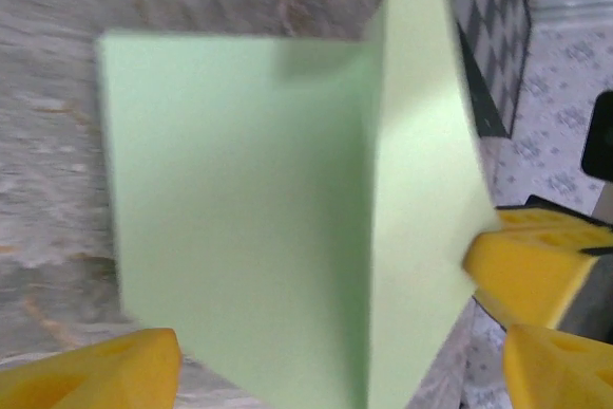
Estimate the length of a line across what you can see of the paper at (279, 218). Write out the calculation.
Actual size ≈ 13.6 cm
Endpoints: (116, 252), (482, 177)
Size in the image = √((482 − 116)² + (252 − 177)²) = 374 px
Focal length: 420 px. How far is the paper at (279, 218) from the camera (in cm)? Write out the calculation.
Depth = focal length × actual size ÷ size in the image = 420 × 13.6 ÷ 374 = 15.3 cm
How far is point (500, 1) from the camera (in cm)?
44.1
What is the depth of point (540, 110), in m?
0.711
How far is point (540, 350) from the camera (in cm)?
7.6
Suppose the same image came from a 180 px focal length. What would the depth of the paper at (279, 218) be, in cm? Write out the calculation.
Depth = focal length × actual size ÷ size in the image = 180 × 13.6 ÷ 374 = 6.5 cm
